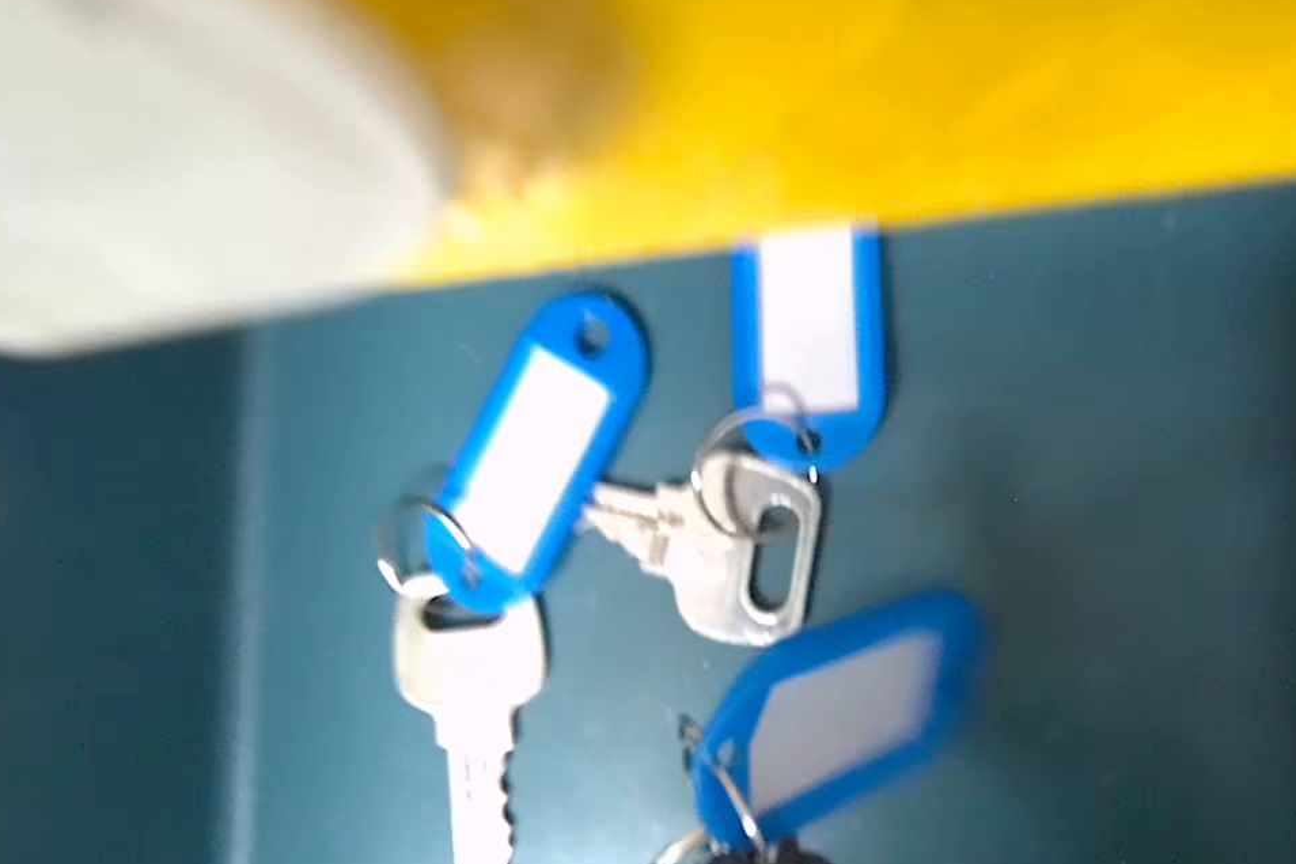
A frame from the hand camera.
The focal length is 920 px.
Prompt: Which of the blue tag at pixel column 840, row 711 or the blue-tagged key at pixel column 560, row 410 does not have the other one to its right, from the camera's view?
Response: the blue tag

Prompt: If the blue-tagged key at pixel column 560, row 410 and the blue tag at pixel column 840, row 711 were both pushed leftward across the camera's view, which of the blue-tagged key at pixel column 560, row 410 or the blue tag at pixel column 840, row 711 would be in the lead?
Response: the blue-tagged key

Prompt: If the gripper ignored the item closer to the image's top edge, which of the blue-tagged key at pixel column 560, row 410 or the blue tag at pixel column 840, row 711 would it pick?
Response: the blue tag

